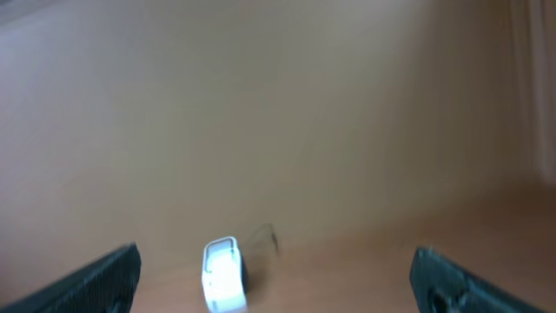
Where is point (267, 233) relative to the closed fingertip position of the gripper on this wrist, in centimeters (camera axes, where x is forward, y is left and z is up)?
(65.9, 2.2, -17.3)

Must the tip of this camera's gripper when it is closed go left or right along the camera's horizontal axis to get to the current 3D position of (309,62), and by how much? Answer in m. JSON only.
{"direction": "right", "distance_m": 0.078}

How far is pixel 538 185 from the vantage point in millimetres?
673

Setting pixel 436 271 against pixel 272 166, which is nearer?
pixel 436 271

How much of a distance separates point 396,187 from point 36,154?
36.39 inches

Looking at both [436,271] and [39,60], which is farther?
[39,60]

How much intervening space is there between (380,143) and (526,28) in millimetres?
383

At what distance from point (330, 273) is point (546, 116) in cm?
60.8

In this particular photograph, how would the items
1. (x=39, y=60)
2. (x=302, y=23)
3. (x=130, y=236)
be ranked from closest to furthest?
(x=302, y=23) < (x=39, y=60) < (x=130, y=236)

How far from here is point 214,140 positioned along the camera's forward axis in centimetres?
69.1

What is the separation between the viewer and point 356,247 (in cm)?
69.6

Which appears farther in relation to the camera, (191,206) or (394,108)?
(191,206)

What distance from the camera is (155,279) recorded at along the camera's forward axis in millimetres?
805

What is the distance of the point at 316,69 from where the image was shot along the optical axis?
0.641 m

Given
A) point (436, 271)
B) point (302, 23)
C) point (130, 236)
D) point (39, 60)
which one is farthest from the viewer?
point (130, 236)

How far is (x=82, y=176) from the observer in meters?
0.727

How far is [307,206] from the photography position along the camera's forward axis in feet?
2.393

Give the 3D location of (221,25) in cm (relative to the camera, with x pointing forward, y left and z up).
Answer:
(62.3, 11.9, 28.8)

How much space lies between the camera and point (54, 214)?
76.0 centimetres

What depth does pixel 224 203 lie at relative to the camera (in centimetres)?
73.5

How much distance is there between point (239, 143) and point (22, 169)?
57.9 centimetres

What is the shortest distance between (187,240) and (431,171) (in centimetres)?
66.0

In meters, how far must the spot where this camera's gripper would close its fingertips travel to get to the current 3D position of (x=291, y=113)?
0.590

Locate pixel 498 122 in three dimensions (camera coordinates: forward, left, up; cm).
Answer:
(65.7, -52.4, 7.8)

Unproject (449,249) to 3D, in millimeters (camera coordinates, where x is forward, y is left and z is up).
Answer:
(587, -366, -197)

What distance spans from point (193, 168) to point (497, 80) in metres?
0.743

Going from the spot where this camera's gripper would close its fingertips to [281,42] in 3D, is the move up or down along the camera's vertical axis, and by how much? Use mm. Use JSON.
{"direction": "up", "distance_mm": 287}
